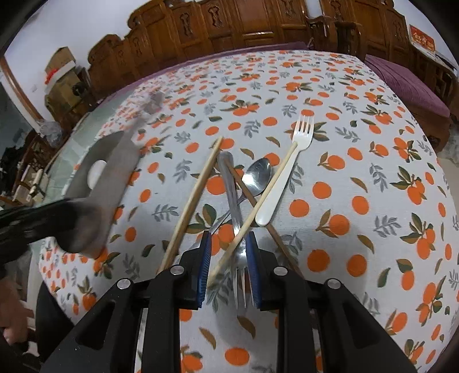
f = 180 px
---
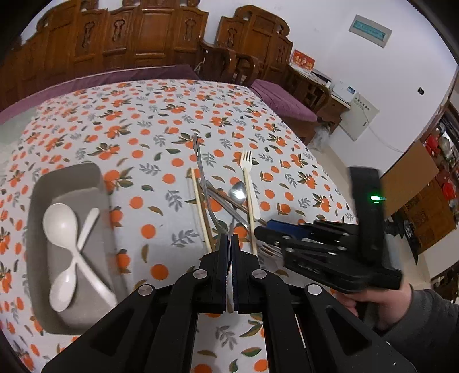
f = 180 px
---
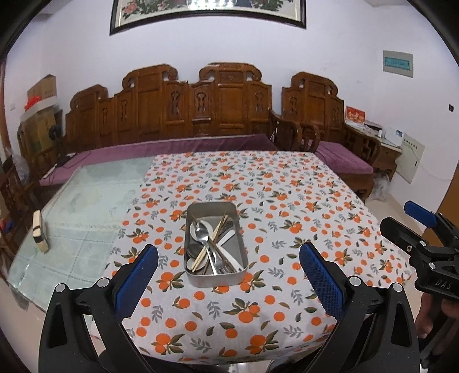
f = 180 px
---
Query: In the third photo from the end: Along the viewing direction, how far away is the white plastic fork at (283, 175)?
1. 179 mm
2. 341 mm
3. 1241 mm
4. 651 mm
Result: 1
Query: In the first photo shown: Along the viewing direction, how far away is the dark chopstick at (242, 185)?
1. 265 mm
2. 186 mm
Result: 2
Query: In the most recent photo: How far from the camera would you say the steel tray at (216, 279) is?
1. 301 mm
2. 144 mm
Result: 1
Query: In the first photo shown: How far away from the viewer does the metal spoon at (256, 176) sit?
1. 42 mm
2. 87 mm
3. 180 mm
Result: 3
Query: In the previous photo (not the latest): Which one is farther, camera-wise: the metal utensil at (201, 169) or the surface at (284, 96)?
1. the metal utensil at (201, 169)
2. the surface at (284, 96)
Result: 2
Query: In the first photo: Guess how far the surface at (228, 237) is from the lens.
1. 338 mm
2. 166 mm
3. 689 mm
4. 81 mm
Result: 2
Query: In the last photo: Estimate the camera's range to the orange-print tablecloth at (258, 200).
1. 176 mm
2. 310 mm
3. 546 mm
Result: 3
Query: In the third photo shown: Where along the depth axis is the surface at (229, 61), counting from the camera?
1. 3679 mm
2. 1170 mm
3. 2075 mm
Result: 2
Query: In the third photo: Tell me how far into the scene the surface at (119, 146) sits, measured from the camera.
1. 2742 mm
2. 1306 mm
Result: 2
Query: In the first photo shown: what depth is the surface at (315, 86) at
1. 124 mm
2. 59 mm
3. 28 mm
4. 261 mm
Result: 4
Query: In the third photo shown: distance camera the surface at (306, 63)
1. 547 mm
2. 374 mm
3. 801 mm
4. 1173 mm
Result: 4
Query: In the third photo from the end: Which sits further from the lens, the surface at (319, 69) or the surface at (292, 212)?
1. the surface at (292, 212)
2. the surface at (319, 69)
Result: 2
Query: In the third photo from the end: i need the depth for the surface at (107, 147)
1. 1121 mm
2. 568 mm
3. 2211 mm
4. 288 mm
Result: 4
